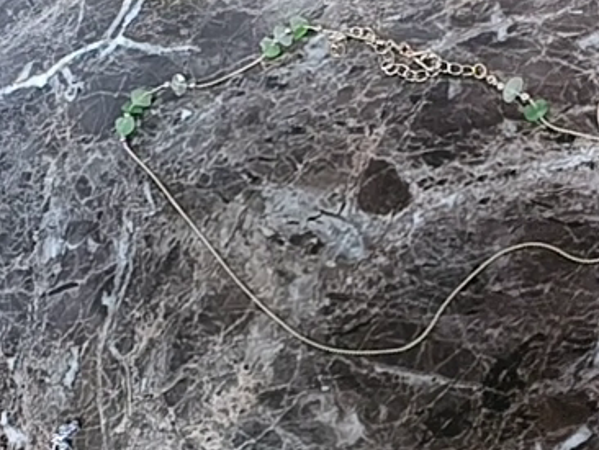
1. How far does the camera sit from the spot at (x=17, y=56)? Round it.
25 centimetres
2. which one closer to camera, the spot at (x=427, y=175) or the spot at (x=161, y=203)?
the spot at (x=427, y=175)
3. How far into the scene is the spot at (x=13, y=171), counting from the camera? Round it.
23 centimetres
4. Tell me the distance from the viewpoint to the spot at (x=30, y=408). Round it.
20 centimetres
